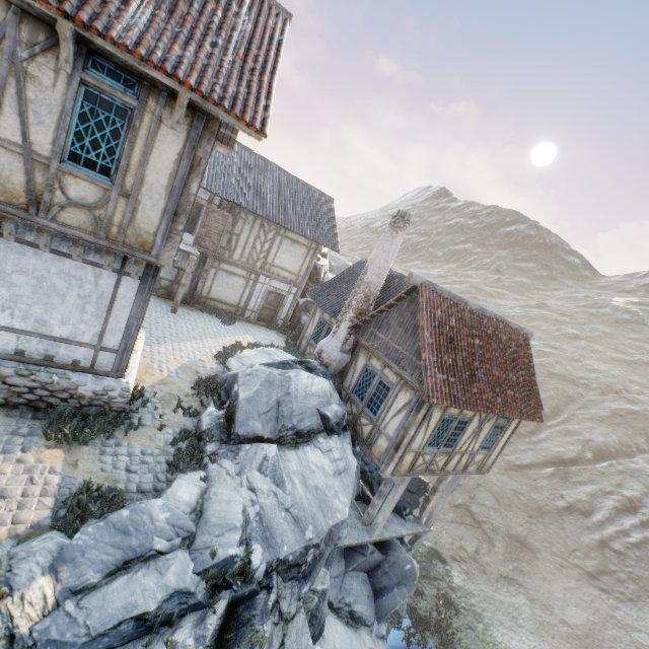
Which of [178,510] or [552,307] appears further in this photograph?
[552,307]

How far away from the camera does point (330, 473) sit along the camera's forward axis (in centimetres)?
912

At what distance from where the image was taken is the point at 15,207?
5.36m

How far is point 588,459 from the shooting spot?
31109 mm

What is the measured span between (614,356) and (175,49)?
68.6m

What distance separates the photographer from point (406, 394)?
34.1ft

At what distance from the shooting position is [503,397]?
11.8m

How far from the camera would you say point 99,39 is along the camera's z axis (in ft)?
15.7

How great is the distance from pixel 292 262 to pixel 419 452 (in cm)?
1256

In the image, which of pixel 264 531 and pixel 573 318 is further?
pixel 573 318

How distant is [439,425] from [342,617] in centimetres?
715

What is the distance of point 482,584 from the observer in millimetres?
20156

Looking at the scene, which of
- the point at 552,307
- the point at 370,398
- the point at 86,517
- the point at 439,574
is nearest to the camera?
the point at 86,517

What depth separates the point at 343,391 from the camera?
507 inches

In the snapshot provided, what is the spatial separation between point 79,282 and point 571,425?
43971 mm

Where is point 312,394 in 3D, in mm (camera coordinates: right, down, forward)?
(-392, 2367, 10898)

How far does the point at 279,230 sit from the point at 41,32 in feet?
43.8

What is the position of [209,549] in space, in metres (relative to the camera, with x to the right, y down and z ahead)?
(-1.94, 3.79, 5.48)

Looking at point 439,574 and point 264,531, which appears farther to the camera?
point 439,574

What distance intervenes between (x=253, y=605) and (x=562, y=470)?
3334cm

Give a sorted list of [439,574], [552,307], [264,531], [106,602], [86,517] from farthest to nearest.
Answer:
[552,307]
[439,574]
[264,531]
[86,517]
[106,602]

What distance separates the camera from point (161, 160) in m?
5.86

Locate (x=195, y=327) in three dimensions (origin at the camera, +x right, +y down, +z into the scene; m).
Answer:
(-5.96, 0.12, 14.97)
